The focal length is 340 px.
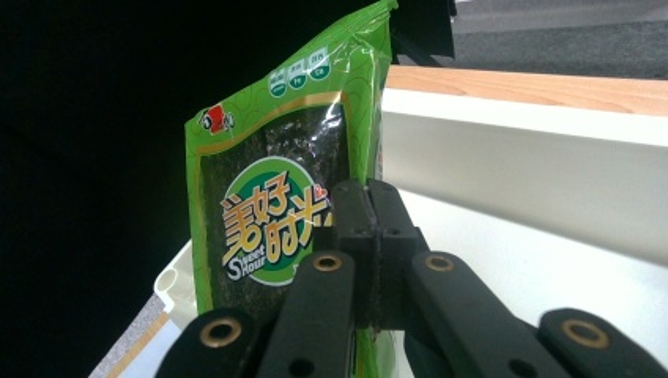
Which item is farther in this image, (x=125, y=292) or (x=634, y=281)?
(x=125, y=292)

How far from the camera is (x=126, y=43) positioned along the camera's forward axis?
841mm

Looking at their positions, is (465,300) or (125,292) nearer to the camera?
(465,300)

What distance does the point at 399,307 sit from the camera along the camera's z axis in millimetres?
80

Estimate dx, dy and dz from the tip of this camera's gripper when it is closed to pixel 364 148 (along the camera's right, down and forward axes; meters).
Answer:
(0.002, -0.020, 0.002)

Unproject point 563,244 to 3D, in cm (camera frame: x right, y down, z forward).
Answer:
(14.5, 3.6, 21.4)

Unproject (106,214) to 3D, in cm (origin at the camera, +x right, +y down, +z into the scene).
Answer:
(-62.8, 7.3, 94.1)

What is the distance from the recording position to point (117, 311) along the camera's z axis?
105.6 cm

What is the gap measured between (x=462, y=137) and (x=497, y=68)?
1.288 meters

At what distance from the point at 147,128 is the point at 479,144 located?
950 mm

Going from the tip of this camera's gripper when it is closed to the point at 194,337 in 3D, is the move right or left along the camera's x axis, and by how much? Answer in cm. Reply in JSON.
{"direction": "left", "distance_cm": 3.1}

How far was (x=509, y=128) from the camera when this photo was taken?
191mm

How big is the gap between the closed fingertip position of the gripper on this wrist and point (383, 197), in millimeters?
16

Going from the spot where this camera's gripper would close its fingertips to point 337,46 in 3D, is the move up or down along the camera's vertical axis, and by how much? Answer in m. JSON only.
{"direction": "up", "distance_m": 0.057}

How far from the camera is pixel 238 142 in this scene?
0.155 metres

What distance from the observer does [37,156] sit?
2.636ft

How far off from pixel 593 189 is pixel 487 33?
1521 mm

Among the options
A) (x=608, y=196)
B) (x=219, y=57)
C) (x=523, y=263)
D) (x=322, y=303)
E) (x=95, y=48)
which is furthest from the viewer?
(x=219, y=57)

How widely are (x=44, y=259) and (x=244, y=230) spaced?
3.405 feet

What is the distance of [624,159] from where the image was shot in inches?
6.37

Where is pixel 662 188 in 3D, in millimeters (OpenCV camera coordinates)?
(154, 0, 160)

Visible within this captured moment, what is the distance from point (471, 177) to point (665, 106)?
0.558 feet

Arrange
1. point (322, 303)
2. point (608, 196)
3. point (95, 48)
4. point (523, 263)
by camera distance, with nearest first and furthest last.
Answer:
1. point (322, 303)
2. point (608, 196)
3. point (523, 263)
4. point (95, 48)

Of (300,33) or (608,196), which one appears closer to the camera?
(608,196)

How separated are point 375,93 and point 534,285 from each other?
170 mm

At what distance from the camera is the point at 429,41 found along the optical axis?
1.256 meters

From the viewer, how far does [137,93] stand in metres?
0.893
